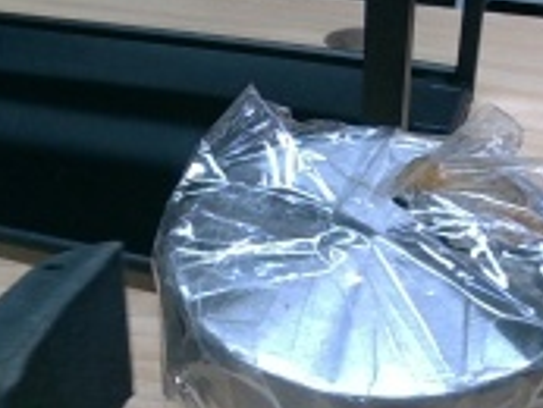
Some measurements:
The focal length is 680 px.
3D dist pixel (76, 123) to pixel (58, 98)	3.3 centimetres
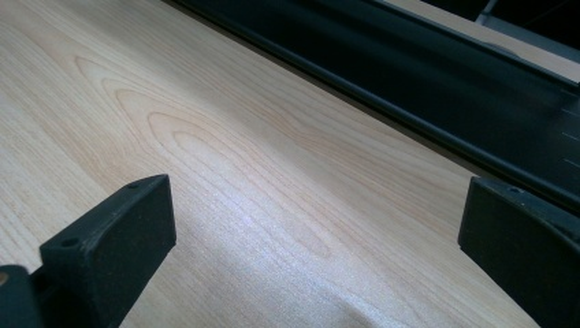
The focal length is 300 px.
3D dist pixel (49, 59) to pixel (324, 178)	25.7 centimetres
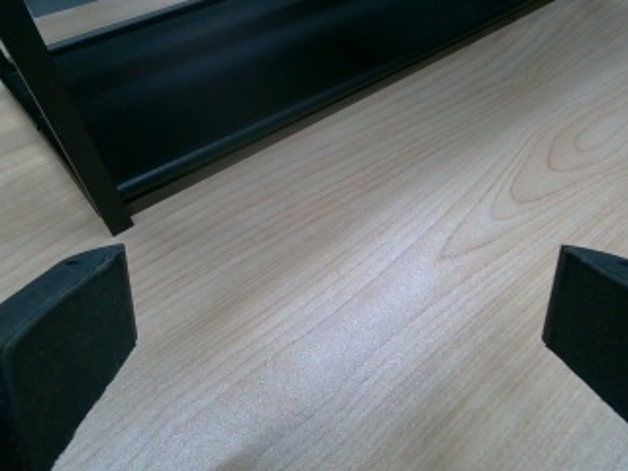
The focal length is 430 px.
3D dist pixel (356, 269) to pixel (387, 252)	2.0 centimetres
